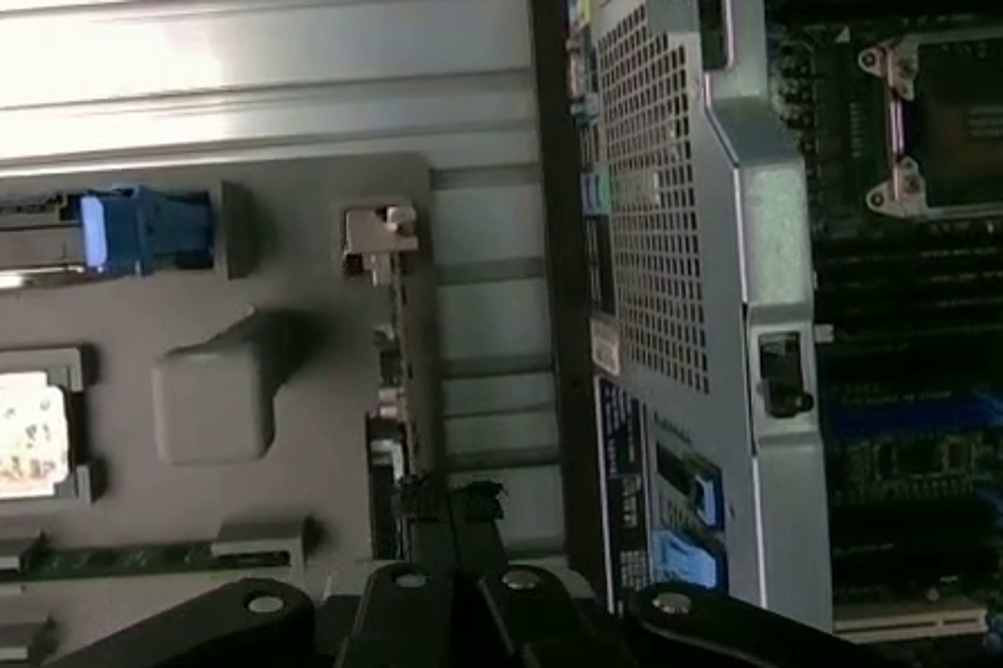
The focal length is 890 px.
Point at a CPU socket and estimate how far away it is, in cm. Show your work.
Position in the image: (988, 104)
Edge pixels: (978, 28), (987, 214)
Size in pixels = sqrt((987 - 978)^2 + (214 - 28)^2) = 186 px
Real size: about 7.5 cm
Depth = focal length * real size / size in pixels = 890 * 7.5 / 186 = 35.9 cm
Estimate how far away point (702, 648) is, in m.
0.095
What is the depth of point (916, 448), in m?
0.357
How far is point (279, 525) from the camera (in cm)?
36.0
